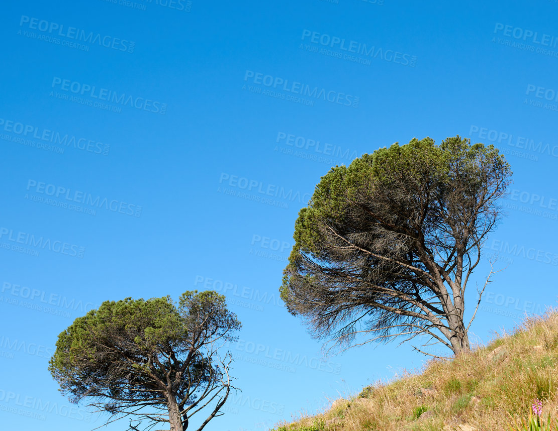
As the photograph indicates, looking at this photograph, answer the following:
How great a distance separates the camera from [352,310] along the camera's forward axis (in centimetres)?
1834

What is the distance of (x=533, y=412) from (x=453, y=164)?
1289 cm

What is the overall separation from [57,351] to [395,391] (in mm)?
15548

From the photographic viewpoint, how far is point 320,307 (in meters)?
18.4

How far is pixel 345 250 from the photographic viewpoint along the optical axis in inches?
684

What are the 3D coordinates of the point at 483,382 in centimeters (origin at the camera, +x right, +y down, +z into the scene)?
(371, 304, 911)

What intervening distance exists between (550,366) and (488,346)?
17.6 ft

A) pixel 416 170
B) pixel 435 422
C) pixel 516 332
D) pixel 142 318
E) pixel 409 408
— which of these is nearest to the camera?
pixel 435 422

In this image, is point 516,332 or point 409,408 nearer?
point 409,408

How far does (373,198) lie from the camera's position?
16.8 m

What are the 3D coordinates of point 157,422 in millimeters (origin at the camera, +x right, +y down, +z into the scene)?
(-4993, 8460, 19525)

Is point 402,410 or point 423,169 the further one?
point 423,169

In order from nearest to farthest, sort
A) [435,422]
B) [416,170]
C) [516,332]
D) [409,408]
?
[435,422] < [409,408] < [516,332] < [416,170]

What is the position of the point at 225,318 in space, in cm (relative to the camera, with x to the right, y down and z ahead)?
(-242, 461, 2167)

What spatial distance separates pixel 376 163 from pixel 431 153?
179 centimetres

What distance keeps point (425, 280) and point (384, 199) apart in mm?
3322

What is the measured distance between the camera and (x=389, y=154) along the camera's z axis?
16.7 metres

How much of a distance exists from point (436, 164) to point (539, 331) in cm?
718

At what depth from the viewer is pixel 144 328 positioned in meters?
20.0

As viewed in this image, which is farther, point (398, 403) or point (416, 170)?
point (416, 170)

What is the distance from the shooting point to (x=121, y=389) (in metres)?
20.2

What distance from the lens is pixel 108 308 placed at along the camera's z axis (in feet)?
67.7

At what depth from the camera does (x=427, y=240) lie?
17756mm
